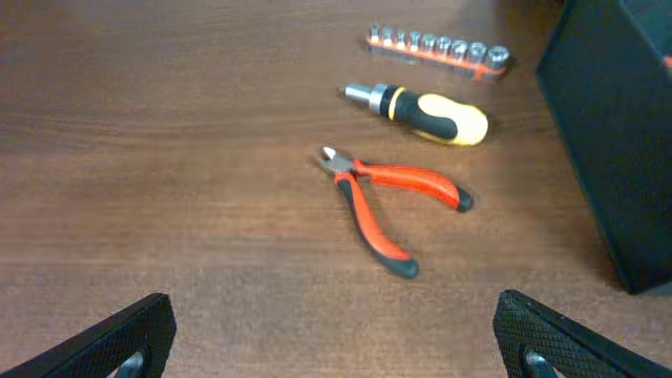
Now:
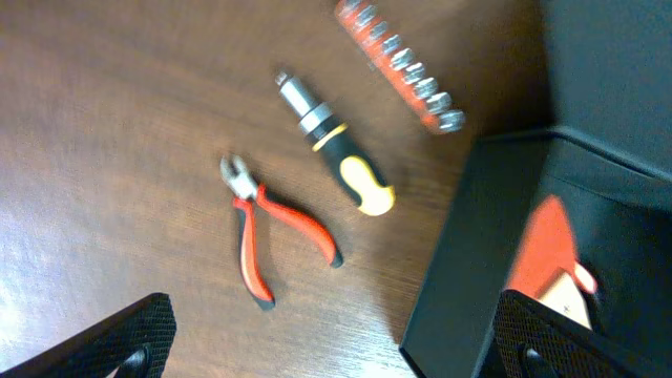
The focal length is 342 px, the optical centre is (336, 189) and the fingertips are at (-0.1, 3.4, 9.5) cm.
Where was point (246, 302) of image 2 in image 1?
[384, 284]
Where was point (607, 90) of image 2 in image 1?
out of view
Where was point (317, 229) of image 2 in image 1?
[427, 173]
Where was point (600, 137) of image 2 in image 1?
out of view
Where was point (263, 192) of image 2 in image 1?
[359, 162]
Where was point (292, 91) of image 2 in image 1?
[352, 90]
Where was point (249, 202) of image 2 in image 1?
[349, 173]
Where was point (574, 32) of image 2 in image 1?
out of view
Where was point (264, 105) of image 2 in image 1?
[337, 115]
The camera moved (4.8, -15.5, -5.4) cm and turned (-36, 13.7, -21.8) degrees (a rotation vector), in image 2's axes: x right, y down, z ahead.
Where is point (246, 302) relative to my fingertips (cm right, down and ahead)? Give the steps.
In image 1: (384, 284)
Lens distortion: small
Corrected for the turn = (384, 284) rotated by (36, -13.7, 21.8) degrees = (304, 61)
Disparity in y = 61 - 302 = -241 px
Pixels from centre = 61 - 189 = -128 px
Depth = (focal length * move down - pixels from centre * move ahead) / disparity = (342 * (-15.5) - (-128) * (-5.4)) / (-241) = (-5301 - 691.2) / (-241) = -5992.2 / (-241) = 24.9 cm
Right of the camera = (x - centre x) * depth / focal length = (246 - 336) * 24.9 / 342 = -6.6 cm
Down from the camera = (y - centre y) * depth / focal length = (302 - 189) * 24.9 / 342 = 8.2 cm
Offset = (right, down, depth) - fingertips = (-6.6, 8.2, 24.9) - (-0.1, 3.4, 9.5) = (-6.5, 4.8, 15.4) cm
If I closed now, would that point be between the fingertips? no
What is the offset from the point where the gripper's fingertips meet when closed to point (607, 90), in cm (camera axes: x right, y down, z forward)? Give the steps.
In image 1: out of view, so can't triangulate
Estimated depth: about 21.8 cm
Right of the camera: about 17.5 cm
Down from the camera: about -6.4 cm
Offset = (right, down, depth) - fingertips = (17.5, -6.4, 21.8) - (-0.1, 3.4, 9.5) = (17.6, -9.8, 12.3) cm
If I closed now, would that point be between the fingertips? no
